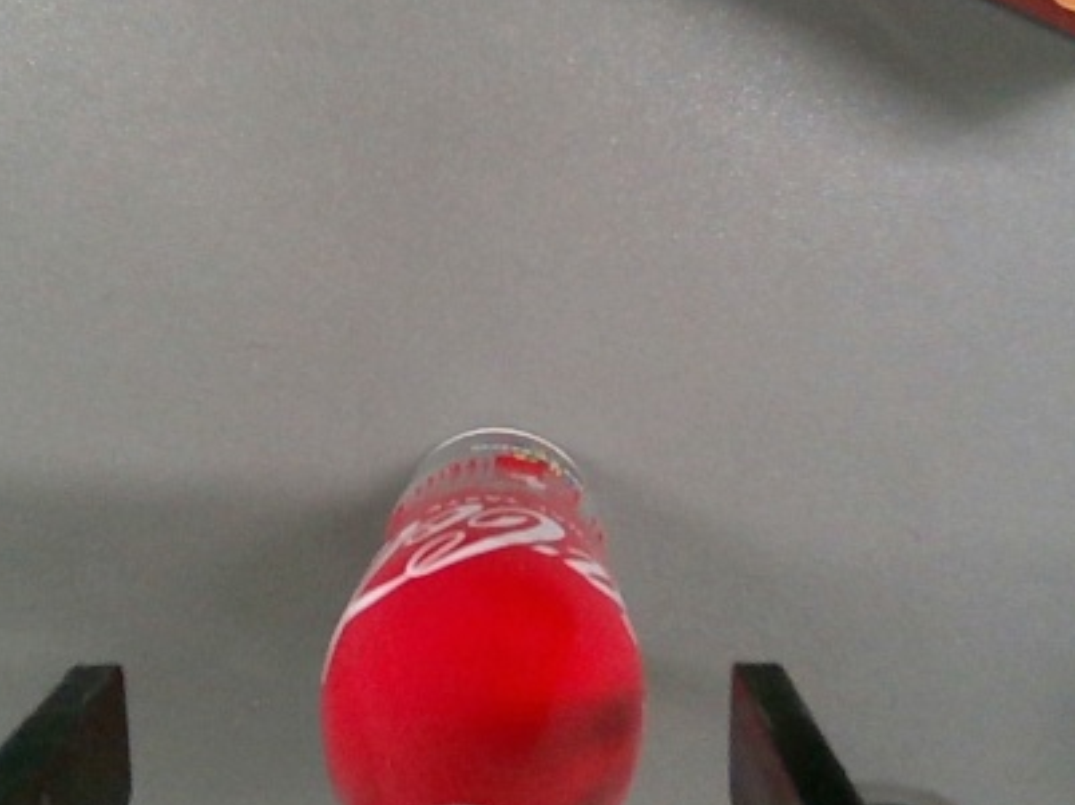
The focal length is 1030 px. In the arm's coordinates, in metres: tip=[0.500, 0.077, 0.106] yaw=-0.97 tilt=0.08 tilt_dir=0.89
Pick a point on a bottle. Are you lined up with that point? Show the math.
Bottle: pixel (485, 718)
Spot straight below the gripper: (418, 683)
Offset right in the image: about 0.010 m
Offset up in the image: about 0.003 m
Image right, in the arm's axes = (cos(yaw), sin(yaw)) = (cos(-0.97), sin(-0.97)) = (0.565, -0.825)
Image up, in the arm's axes = (-sin(yaw), cos(yaw)) = (0.825, 0.565)
Move = offset right * image right + offset up * image up = 0.010 * (0.565, -0.825) + 0.003 * (0.825, 0.565) = (0.008, -0.007) m
New position = tip + move = (0.500, 0.077) + (0.008, -0.007) = (0.508, 0.070) m
Distance to move = sqrt(0.008^2 + (-0.007)^2) = 0.011 m
Lined up (within 0.02 m)? 0.011 < 0.02, so yes
